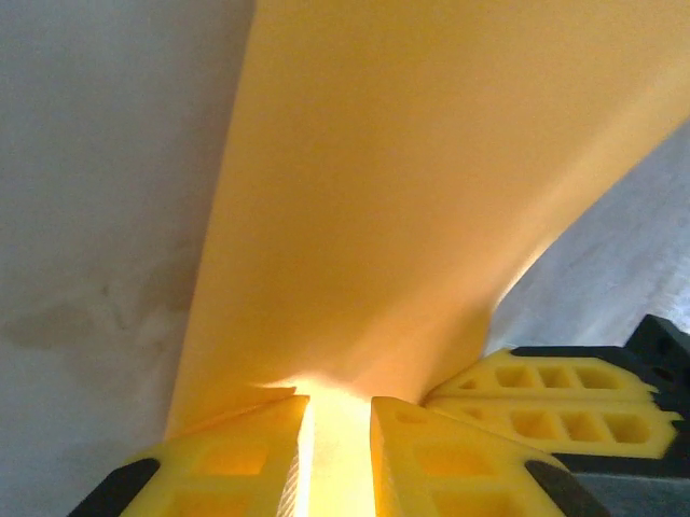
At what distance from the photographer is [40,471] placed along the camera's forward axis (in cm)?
6.6

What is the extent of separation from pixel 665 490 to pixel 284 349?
3.58 inches

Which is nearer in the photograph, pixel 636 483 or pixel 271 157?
pixel 271 157

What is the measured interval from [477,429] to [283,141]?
59 millimetres

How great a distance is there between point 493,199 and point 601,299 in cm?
12.3

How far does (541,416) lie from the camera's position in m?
0.114

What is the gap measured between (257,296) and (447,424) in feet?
0.136

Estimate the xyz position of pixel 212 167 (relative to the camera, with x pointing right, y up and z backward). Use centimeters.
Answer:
(-1.8, 1.4, -6.1)

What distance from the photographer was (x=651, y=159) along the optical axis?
6.07 inches

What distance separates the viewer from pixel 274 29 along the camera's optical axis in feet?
0.187

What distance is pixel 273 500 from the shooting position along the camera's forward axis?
5.5 centimetres

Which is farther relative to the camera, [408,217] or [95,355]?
[408,217]

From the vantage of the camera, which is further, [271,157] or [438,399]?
[438,399]

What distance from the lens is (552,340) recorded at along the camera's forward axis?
0.178 metres

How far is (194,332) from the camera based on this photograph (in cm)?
7.1

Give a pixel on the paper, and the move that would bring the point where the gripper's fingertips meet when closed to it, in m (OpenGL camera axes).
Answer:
(431, 183), offset (0.019, 0.051, 0.004)

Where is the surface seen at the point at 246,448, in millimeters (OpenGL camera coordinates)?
(-16, -32, -72)

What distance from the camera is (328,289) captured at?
0.085 m
